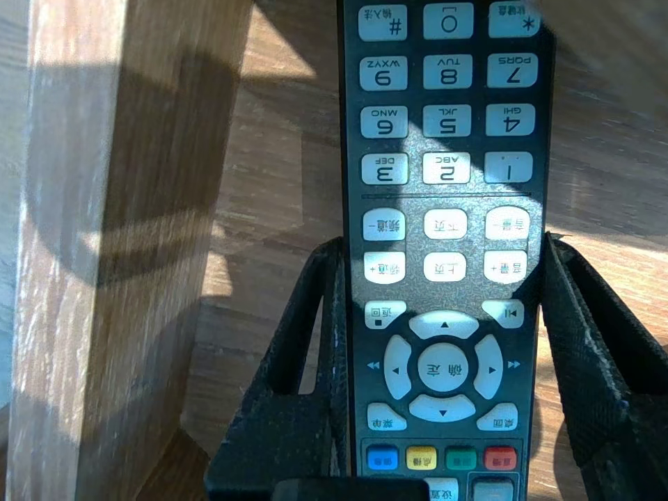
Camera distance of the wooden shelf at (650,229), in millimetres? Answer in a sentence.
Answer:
Relative to the camera, the wooden shelf at (650,229) sits at a depth of 129 mm.
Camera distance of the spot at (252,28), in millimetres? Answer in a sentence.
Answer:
Relative to the camera, the spot at (252,28) sits at a depth of 123 mm.
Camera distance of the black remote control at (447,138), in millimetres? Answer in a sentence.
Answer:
Relative to the camera, the black remote control at (447,138) sits at a depth of 100 mm.
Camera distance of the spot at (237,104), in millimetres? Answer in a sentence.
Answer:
Relative to the camera, the spot at (237,104) sits at a depth of 129 mm.
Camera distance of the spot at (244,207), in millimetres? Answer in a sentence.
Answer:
Relative to the camera, the spot at (244,207) sits at a depth of 137 mm.
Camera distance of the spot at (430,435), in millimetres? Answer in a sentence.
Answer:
Relative to the camera, the spot at (430,435) sits at a depth of 113 mm.
